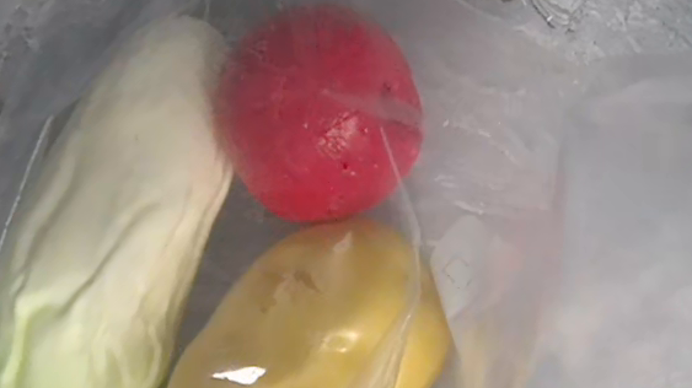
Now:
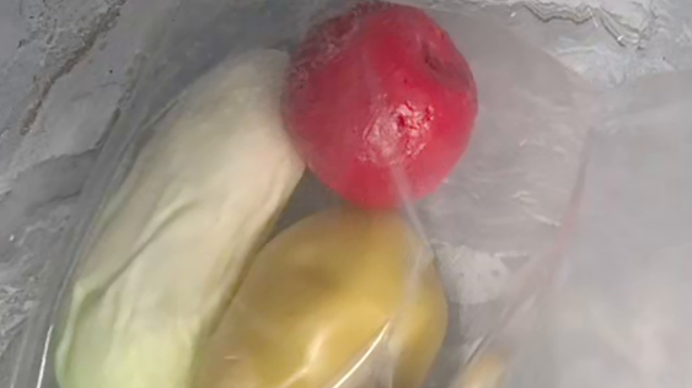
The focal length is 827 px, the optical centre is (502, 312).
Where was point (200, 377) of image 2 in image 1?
moved
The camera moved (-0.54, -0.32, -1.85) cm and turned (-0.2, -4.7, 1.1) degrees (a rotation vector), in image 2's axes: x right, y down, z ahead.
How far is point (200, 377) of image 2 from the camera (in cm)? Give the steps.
In image 1: it moved, so can't triangulate
Depth by eye ~ 25.0 cm
